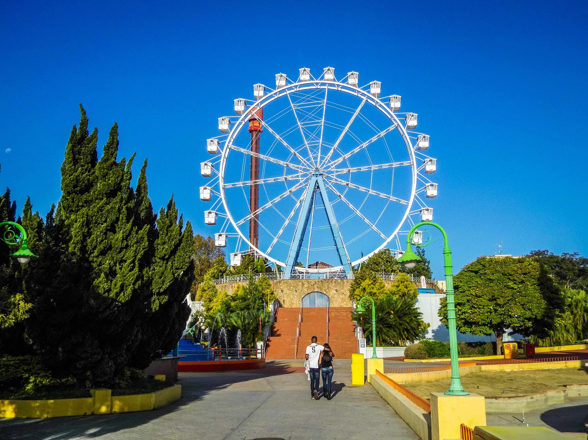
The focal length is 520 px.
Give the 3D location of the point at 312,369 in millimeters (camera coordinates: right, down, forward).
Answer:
(426, 3540, 12242)

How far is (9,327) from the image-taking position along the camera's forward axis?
1013 centimetres

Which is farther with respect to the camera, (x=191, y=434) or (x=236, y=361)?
(x=236, y=361)

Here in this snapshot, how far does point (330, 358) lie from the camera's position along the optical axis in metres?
12.2

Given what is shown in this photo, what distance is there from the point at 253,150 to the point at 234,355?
51372mm

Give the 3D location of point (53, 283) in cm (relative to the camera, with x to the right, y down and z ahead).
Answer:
(-457, 120, 981)

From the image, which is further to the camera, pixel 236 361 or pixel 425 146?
pixel 425 146

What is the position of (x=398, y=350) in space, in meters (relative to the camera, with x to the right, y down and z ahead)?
(6.28, 7.83, 31.00)

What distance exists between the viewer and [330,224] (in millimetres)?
38688

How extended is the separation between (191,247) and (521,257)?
25880 mm

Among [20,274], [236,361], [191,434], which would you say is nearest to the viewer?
[191,434]

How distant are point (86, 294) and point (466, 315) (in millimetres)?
24404

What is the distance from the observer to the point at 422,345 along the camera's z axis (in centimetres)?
2848

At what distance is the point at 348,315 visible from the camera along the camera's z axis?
3816 centimetres

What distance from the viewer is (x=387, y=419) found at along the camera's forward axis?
31.2 ft

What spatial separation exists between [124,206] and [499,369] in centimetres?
1663

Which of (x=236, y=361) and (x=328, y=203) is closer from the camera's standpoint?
(x=236, y=361)

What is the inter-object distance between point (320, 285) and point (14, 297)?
34.6m

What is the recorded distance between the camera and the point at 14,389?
10.1 metres

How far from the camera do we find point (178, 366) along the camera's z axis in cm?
2370

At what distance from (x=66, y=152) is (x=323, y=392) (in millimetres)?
8083

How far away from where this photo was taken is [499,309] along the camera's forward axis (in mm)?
28938

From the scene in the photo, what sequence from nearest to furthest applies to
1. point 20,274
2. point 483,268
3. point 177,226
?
1. point 20,274
2. point 177,226
3. point 483,268
